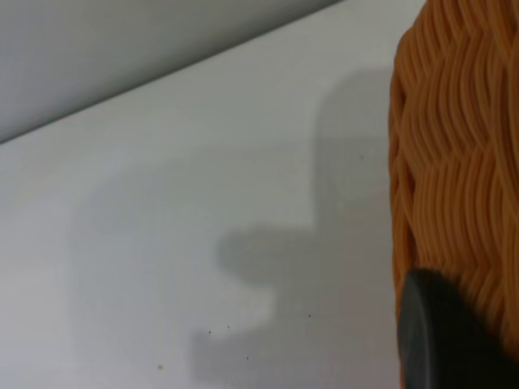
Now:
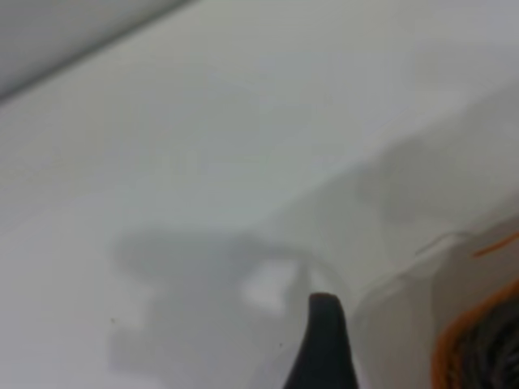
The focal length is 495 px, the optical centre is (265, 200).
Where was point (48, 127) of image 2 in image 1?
[129, 160]
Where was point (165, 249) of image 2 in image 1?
[228, 313]
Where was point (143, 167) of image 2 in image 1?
[220, 215]
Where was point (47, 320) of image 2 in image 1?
[90, 373]
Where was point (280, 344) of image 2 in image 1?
out of view
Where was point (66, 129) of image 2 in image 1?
[147, 163]
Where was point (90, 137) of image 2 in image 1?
[170, 175]
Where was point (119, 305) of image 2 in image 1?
[168, 371]
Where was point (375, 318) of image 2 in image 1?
out of view
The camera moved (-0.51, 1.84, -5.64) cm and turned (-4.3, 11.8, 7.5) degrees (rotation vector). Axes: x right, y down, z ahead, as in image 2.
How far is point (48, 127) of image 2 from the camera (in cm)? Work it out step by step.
In image 1: (129, 160)
Lens distortion: small
Without the rotation = (129, 160) rotated by (4.3, -11.8, -7.5) degrees = (2, 144)
Parallax in x = 2 - 48 = -46 px
Pixels from centre = 2 - 265 = -263 px
Depth = (focal length * move right - pixels from centre * move ahead) / parallax = (495 * (-0.51) - (-263) * (-5.64)) / (-46) = (-252.45 - 1483.32) / (-46) = -1735.77 / (-46) = 37.7 cm
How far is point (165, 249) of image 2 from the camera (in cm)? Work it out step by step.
In image 1: (228, 313)
Lens distortion: small
Without the rotation = (228, 313) rotated by (4.3, -11.8, -7.5) degrees = (137, 288)
Parallax in y = 288 - 249 = 39 px
Pixels from centre = 288 - 200 = 88 px
Depth = (focal length * move down - pixels from centre * move ahead) / parallax = (495 * 1.84 - 88 * (-5.64)) / 39 = (910.8 - (-496.32)) / 39 = 1407.12 / 39 = 36.1 cm
